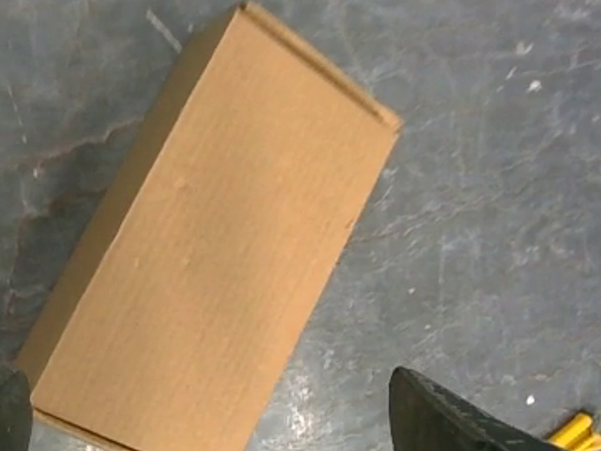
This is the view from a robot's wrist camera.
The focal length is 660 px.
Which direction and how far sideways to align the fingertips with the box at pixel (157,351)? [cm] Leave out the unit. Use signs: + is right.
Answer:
-2
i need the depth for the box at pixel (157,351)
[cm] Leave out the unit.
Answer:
25
